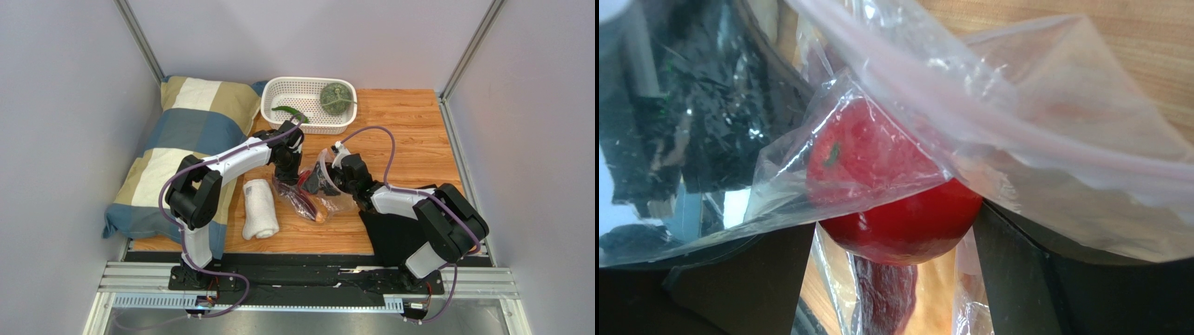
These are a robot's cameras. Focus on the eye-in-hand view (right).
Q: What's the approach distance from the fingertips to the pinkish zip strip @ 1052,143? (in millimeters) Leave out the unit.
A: 23
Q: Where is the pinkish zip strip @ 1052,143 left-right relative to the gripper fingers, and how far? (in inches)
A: 3 to the right
